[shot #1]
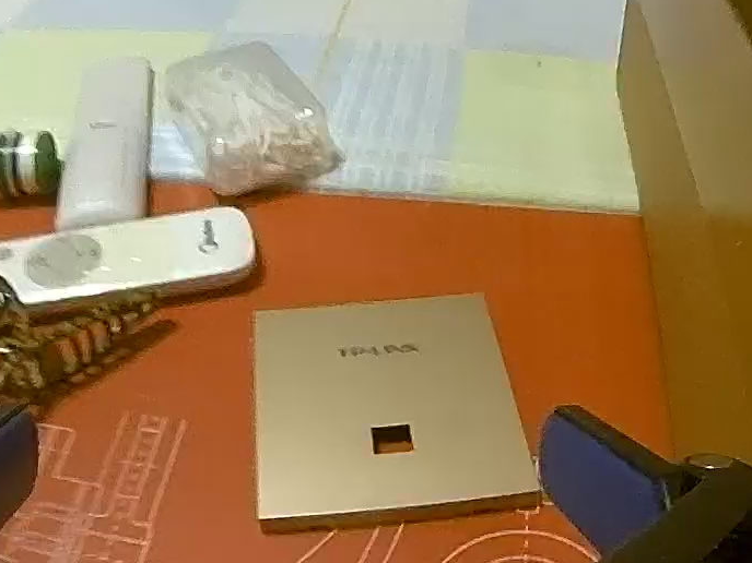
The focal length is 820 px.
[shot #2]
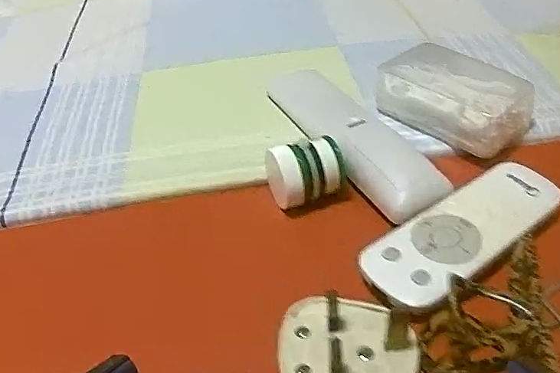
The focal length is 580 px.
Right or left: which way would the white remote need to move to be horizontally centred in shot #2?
left
